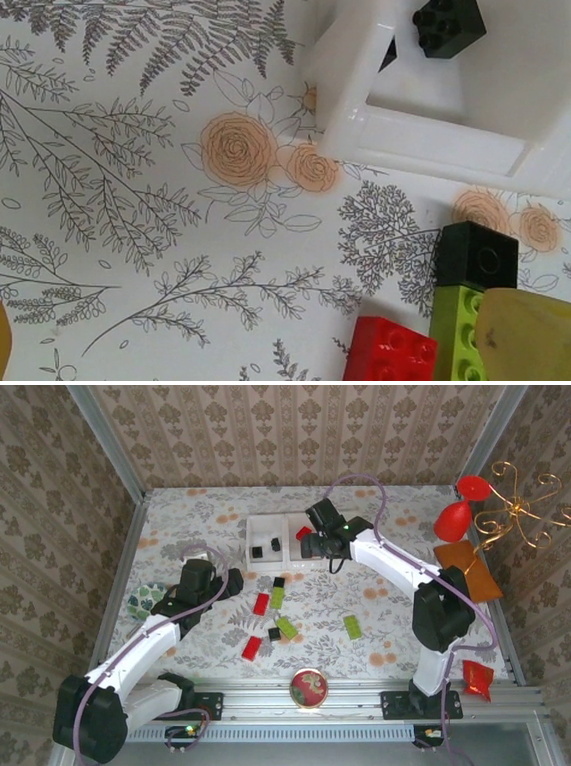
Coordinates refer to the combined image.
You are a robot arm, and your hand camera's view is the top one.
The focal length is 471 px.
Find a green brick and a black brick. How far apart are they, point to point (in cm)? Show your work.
Green brick: pixel (456, 362), depth ≈ 21.3 cm
Black brick: pixel (476, 256), depth ≈ 23.0 cm
Offset across the image ≈ 4.8 cm
Depth offset = 23.0 - 21.3 = 1.7 cm
Total distance = √(offset across the image² + depth offset²) = √(4.8² + 1.7²) = 5.1 cm
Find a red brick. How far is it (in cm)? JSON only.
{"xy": [386, 380], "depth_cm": 20.0}
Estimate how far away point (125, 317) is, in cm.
19.8
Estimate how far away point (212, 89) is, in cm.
24.6
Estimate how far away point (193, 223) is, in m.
0.219
